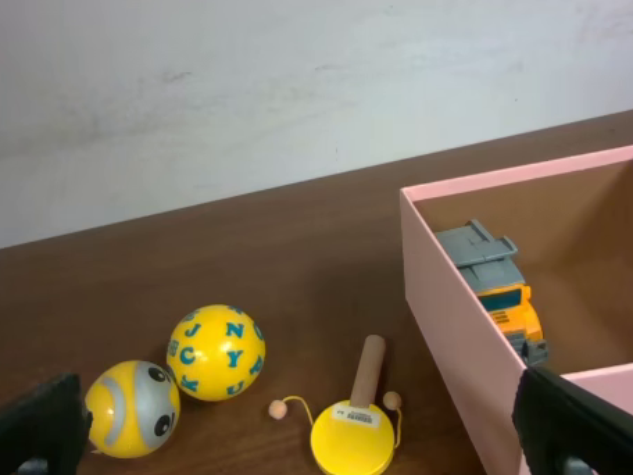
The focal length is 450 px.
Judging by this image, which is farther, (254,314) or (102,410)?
(254,314)

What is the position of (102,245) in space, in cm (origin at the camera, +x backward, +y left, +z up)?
(-54.9, 26.5, -0.9)

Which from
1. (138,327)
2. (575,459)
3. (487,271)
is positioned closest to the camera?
(575,459)

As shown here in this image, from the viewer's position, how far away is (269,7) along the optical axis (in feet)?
1.691

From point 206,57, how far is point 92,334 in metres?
0.332

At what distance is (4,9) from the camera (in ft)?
1.518

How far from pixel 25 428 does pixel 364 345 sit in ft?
0.875

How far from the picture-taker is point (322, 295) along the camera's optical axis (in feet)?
1.322

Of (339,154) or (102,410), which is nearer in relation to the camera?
(102,410)

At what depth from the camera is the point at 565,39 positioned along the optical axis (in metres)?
0.608

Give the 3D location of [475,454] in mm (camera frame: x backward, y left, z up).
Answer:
(-257, -90, -123)

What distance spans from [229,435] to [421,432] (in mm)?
121

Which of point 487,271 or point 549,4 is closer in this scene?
point 487,271

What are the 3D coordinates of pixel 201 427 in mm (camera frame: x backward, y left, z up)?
(-297, 76, -126)

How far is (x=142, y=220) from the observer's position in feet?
1.957

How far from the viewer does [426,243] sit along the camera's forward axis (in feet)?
0.923

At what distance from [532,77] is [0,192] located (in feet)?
2.348

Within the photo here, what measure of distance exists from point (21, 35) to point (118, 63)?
101mm

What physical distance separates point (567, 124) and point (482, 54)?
0.185m

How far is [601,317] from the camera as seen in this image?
1.084ft

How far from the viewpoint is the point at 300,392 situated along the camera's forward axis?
312 millimetres

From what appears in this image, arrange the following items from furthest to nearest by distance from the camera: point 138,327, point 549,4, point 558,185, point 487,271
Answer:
point 549,4 > point 138,327 > point 558,185 > point 487,271

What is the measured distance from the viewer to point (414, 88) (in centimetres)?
59.6
